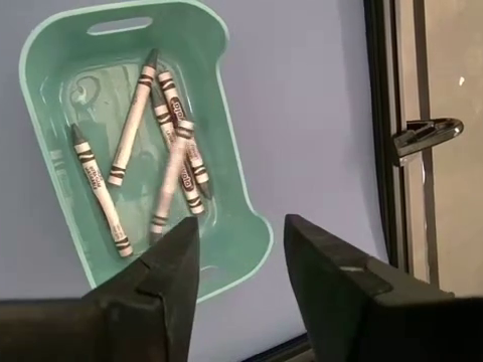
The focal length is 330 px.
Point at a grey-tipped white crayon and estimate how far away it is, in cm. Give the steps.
Location: (82, 146)
Opposite edges: (72, 124), (128, 256)
Span in pixels = √((128 - 72)² + (256 - 124)²) = 143 px
Actual span ≈ 9.0 cm
Depth = focal length × actual span / span in pixels = 330 × 9.0 / 143 = 20.8 cm
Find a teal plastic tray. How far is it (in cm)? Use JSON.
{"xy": [86, 49], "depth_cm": 18.4}
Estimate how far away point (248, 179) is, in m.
0.254
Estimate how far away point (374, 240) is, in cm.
31.1
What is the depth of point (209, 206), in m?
0.240
